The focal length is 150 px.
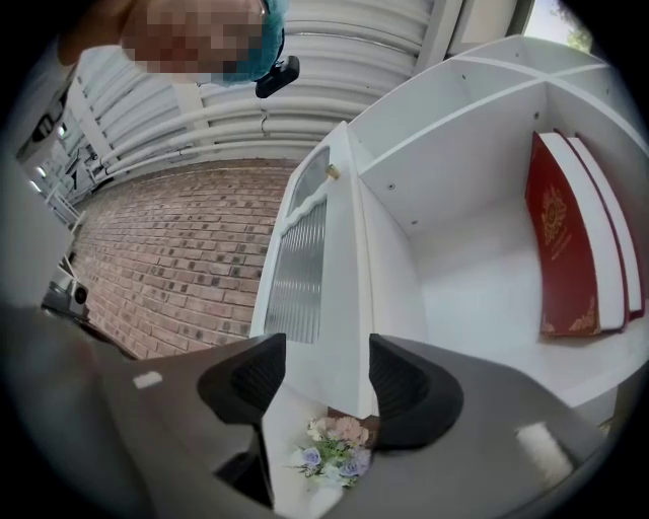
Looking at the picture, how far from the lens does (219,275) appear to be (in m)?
0.616

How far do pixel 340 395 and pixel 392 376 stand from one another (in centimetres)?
7.0

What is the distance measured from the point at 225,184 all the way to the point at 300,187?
815mm

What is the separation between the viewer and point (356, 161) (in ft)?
0.877

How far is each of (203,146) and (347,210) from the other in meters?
1.570

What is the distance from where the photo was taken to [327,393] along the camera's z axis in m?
0.115

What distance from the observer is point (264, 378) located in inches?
2.65

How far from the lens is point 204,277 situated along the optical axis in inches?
23.66

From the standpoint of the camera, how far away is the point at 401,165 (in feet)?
0.705

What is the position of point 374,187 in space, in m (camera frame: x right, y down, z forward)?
(0.091, -0.135, 0.258)

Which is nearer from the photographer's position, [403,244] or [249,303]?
[403,244]

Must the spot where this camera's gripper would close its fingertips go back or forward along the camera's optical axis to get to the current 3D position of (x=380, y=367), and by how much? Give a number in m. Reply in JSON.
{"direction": "back", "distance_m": 0.027}

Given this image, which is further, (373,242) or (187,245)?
(187,245)

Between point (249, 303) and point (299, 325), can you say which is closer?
point (299, 325)

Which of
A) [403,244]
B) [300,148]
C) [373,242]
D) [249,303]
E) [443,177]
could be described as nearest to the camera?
[373,242]

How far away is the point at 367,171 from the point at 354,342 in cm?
25.3

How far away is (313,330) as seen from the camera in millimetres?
167

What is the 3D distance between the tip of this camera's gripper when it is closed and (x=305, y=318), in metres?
0.090

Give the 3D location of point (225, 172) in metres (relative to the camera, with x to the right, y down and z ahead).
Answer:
(-0.764, -0.677, 0.965)

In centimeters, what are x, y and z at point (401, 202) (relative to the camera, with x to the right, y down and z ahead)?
(15.5, -11.9, 28.2)

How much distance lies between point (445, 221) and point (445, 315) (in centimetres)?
21.7

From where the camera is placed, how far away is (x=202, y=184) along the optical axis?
890mm

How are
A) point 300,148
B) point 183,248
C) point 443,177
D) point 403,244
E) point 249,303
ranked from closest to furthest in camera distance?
point 443,177
point 403,244
point 249,303
point 183,248
point 300,148

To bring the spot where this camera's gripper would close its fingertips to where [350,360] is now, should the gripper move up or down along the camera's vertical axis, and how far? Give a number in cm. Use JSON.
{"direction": "down", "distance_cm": 3.2}

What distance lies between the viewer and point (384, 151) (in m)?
0.445

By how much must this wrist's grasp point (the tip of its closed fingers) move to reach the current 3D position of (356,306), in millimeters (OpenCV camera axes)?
(35, -11, 27)

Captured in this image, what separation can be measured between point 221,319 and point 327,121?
1.324 m
